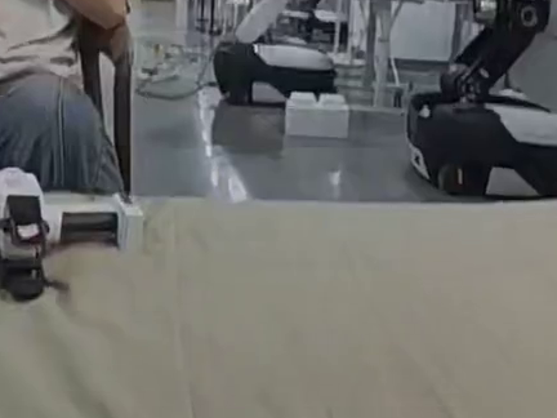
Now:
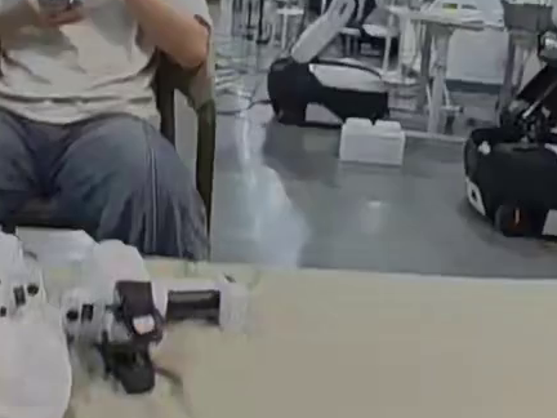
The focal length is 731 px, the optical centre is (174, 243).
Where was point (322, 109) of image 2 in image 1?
[268, 87]
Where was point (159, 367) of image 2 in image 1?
[49, 278]
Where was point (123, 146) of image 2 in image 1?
[35, 95]
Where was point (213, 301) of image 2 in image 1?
[111, 223]
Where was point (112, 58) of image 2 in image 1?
[30, 20]
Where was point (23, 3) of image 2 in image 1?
out of view
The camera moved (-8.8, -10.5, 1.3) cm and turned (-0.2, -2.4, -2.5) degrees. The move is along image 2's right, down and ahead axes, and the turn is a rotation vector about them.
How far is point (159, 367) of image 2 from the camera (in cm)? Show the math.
In image 1: (49, 278)
Lens distortion: small
Corrected for the turn = (49, 278) rotated by (0.2, 2.4, 2.5) degrees = (79, 270)
Disparity in y = 270 − 367 = -97 px
Pixels from centre = 270 − 243 = 27 px
Depth = (focal length × move down − pixels from centre × move ahead) ÷ disparity = (731 × (-10.5) − 27 × 1.3) ÷ (-97) = (-7675.5 − 35.1) ÷ (-97) = -7710.6 ÷ (-97) = 79.5 cm
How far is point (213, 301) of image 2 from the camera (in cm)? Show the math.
In image 1: (111, 223)
Lens distortion: small
Corrected for the turn = (111, 223) rotated by (0.2, 2.4, 2.5) degrees = (143, 218)
Disparity in y = 218 − 301 = -83 px
Pixels from centre = 218 − 243 = -25 px
Depth = (focal length × move down − pixels from centre × move ahead) ÷ disparity = (731 × (-10.5) − (-25) × 1.3) ÷ (-83) = (-7675.5 − (-32.5)) ÷ (-83) = -7643 ÷ (-83) = 92.1 cm
